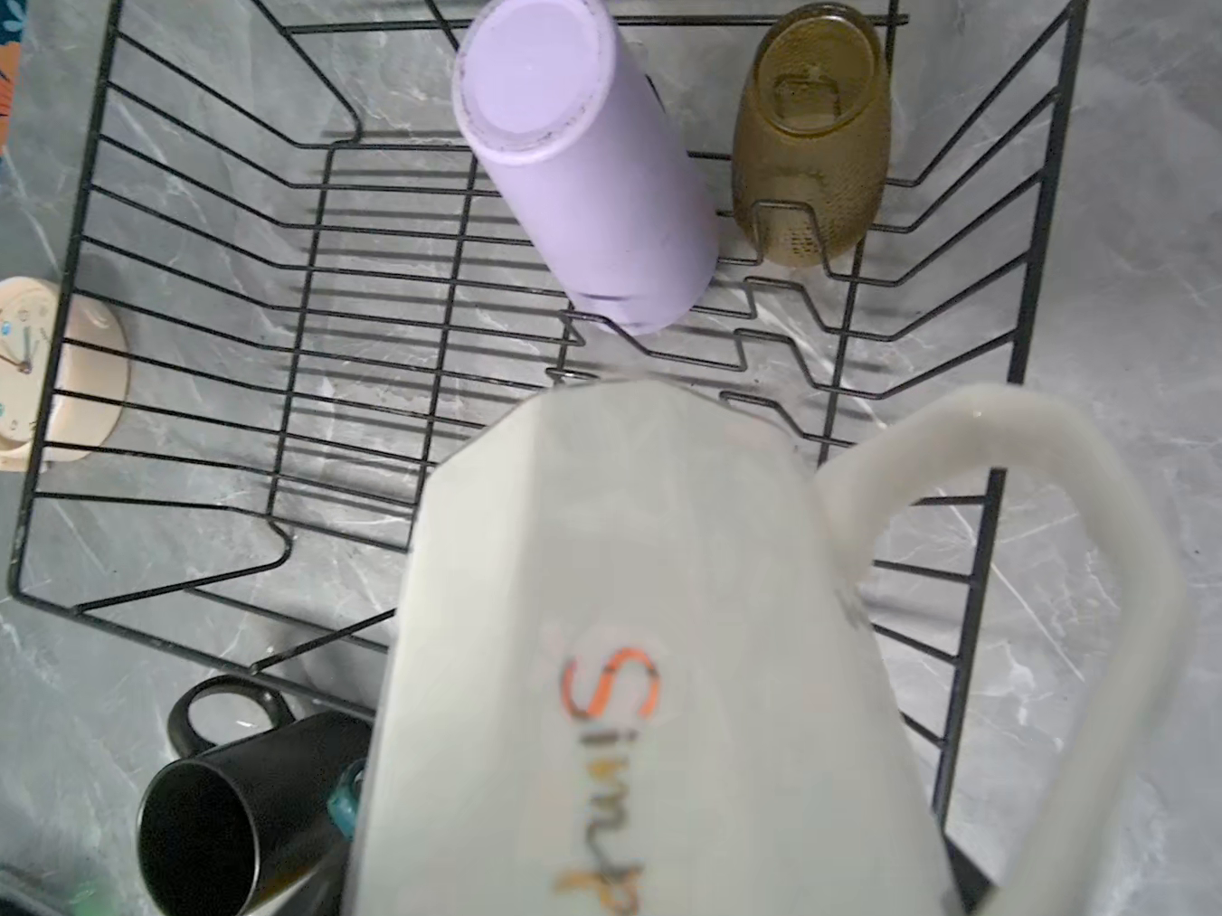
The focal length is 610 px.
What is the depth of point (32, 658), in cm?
47.5
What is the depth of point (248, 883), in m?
0.335
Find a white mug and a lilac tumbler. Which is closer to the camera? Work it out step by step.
White mug: at (682, 669), depth ≈ 6.4 cm
Lilac tumbler: at (561, 115), depth ≈ 19.7 cm
Compare the depths: 6.4 < 19.7
Closer to the camera: white mug
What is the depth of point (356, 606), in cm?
39.5
